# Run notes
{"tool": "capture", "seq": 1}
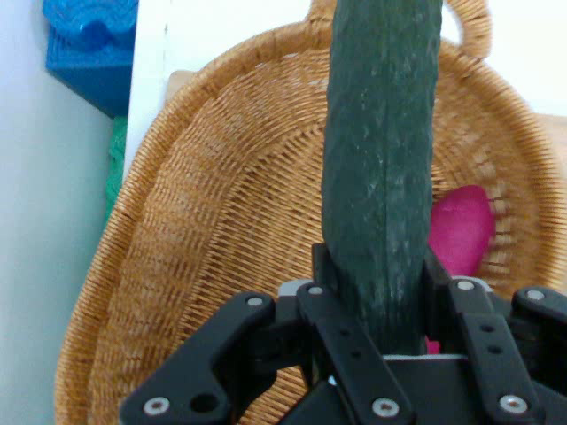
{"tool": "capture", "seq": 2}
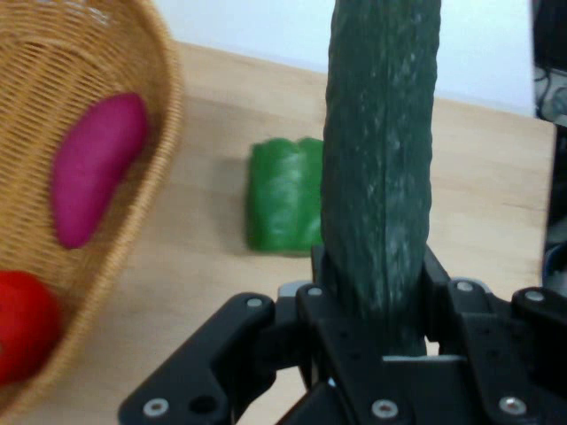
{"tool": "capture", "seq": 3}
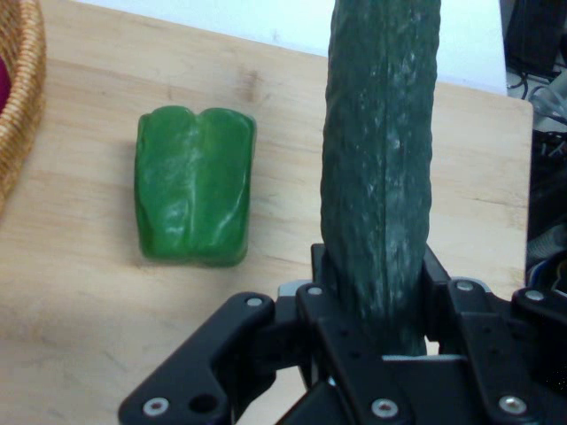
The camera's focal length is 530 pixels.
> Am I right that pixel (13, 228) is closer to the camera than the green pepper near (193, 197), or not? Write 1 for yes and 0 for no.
0
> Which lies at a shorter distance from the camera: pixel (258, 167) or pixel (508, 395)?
pixel (508, 395)
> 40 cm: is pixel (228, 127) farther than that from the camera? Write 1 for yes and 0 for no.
0
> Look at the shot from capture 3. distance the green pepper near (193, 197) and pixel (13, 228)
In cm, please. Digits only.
12.2
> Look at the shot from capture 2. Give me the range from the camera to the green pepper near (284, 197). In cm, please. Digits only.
35.1
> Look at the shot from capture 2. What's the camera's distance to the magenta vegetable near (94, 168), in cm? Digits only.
36.2
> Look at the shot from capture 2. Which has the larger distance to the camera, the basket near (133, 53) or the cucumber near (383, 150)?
basket
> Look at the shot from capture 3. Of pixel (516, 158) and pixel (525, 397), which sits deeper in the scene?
pixel (516, 158)
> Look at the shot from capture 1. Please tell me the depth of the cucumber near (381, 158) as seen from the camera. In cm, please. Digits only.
16.0
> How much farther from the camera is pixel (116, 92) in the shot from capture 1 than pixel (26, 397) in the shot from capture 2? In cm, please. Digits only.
32.9
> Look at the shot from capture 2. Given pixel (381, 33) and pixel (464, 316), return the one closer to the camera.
pixel (464, 316)
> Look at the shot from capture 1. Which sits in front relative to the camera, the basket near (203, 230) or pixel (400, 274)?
pixel (400, 274)
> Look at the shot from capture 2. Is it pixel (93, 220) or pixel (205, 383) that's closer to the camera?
pixel (205, 383)
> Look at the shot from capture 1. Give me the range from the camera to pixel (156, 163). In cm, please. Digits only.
34.3
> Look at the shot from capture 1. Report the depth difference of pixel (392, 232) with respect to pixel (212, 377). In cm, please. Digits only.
5.1
